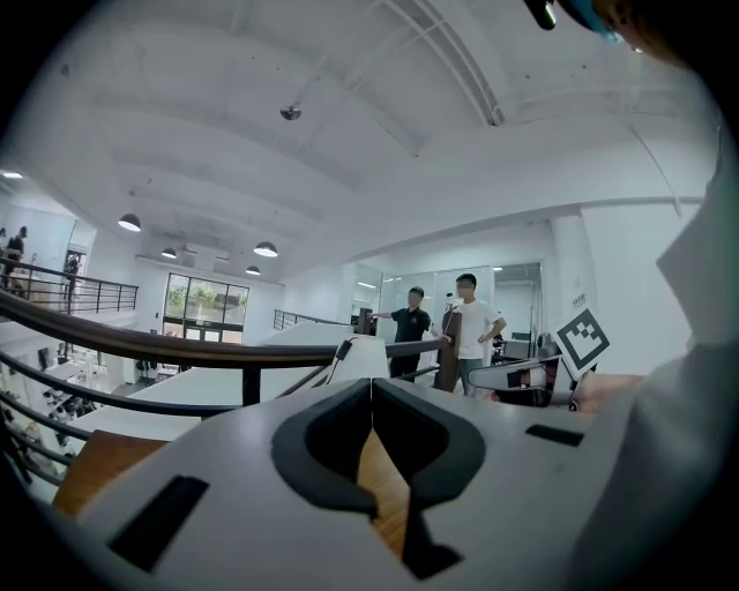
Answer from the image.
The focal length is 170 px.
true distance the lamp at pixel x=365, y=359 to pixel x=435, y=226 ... 1.74 metres.
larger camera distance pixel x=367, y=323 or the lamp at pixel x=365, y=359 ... Pixel x=367, y=323.
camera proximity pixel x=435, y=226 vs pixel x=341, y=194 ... Pixel x=435, y=226.
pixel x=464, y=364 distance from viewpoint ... 1.55 metres.
